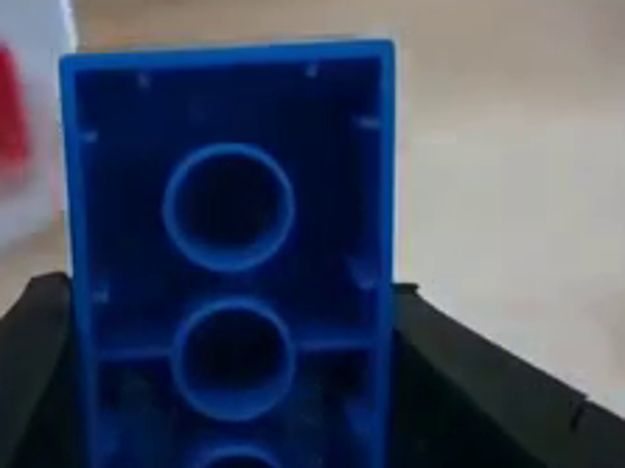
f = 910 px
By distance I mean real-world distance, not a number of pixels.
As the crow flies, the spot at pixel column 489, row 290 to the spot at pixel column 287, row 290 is 20 cm.
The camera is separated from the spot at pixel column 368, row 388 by 10 cm.
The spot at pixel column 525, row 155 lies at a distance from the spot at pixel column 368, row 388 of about 20 cm.
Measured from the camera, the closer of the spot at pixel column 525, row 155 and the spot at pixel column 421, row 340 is the spot at pixel column 421, row 340.
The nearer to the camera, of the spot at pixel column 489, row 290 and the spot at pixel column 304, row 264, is the spot at pixel column 304, row 264.
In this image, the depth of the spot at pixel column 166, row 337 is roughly 9 cm.
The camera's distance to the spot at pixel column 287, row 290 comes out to 10 cm.
